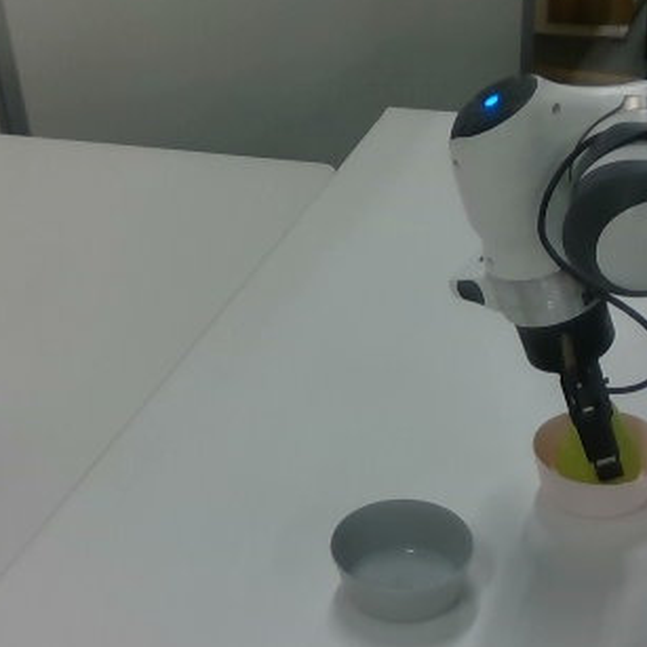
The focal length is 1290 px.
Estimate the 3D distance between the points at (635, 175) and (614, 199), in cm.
1.9
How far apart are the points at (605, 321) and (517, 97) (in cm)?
20.8
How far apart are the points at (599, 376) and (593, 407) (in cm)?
4.6
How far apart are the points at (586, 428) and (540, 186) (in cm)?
21.0
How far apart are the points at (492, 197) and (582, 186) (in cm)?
8.4
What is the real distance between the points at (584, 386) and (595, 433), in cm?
3.9
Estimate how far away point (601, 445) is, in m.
1.06
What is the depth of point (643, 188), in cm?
82.7
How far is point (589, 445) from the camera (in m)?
1.04
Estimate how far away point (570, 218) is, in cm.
86.2
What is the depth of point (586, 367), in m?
1.03
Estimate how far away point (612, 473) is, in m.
1.09
